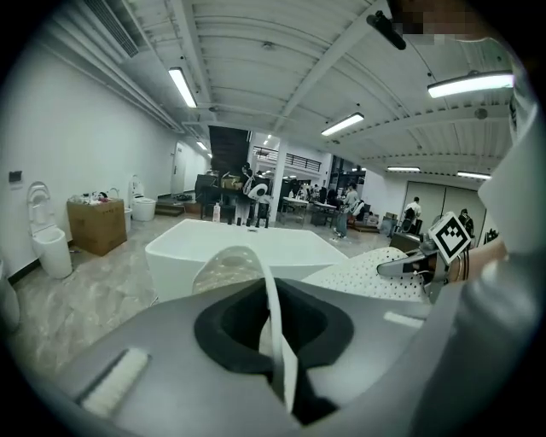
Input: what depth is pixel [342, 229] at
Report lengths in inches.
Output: I'd say 143.8 in.
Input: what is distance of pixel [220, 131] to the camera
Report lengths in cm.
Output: The depth is 364.8 cm.
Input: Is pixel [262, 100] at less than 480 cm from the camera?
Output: Yes.
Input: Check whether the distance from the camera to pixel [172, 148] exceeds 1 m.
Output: Yes.
